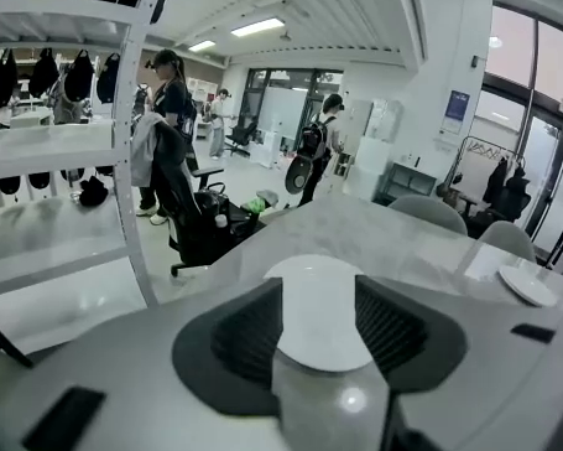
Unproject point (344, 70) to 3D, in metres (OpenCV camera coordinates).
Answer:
(1.090, -2.911, 2.607)

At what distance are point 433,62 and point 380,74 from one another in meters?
0.95

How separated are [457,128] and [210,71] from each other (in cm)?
582.2

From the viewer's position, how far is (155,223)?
177.8cm

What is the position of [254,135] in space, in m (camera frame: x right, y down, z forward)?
(-0.782, -2.312, 4.567)

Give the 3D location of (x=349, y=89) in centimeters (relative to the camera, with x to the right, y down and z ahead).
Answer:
(117.8, -247.4, 268.1)

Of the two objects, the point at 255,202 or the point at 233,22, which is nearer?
the point at 255,202

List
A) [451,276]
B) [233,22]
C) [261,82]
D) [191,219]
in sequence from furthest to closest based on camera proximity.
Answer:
[261,82] > [233,22] > [191,219] > [451,276]

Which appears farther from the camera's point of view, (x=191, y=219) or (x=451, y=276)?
(x=191, y=219)

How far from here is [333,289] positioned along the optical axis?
0.737 ft

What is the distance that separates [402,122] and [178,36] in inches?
198.86

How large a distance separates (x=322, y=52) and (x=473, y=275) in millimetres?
4289

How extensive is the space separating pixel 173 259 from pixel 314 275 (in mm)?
1584

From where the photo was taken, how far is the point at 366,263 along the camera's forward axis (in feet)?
0.94

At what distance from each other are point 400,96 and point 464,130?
3.931 ft

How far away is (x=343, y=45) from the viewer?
7.502 feet

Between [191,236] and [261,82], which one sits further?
[261,82]

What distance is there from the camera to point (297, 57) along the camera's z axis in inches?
119.59

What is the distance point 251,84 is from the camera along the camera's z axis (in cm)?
404.8

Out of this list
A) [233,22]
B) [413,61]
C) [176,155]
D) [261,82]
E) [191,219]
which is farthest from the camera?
[261,82]

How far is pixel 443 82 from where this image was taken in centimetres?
162.5

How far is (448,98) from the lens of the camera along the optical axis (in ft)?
5.49

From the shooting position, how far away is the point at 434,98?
1814 millimetres
